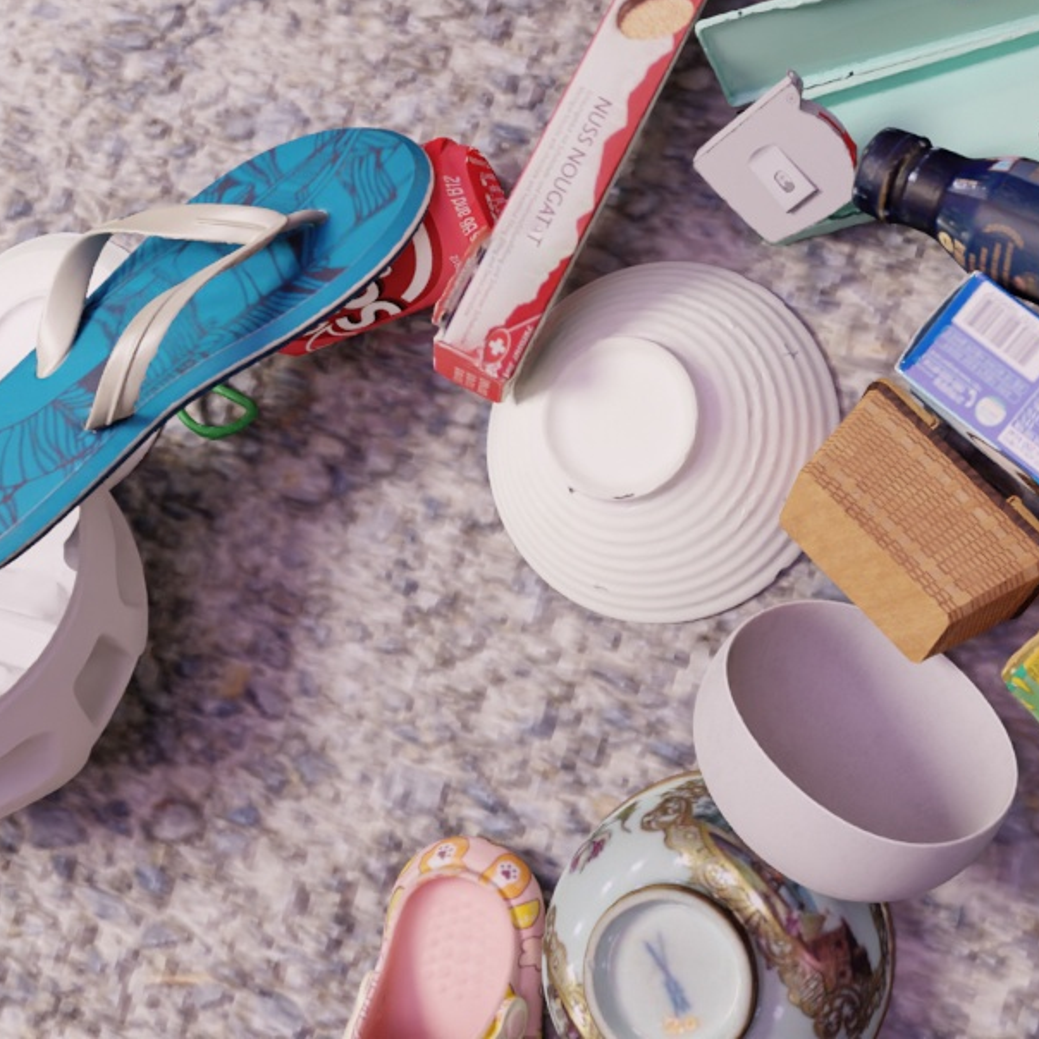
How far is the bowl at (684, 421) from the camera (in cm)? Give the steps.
Endpoints: (662, 261), (662, 624)
Actual span: about 16.8 cm
Span in pixels = 624 - 261 = 363 px
Focal length: about 1580 px
Depth = focal length * actual span / span in pixels = 1580 * 16.8 / 363 = 73.1 cm
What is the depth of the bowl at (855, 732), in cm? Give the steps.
Endpoints: (694, 754), (1016, 754)
Actual span: about 13.4 cm
Span in pixels = 1016 - 694 = 322 px
Depth = focal length * actual span / span in pixels = 1580 * 13.4 / 322 = 65.8 cm
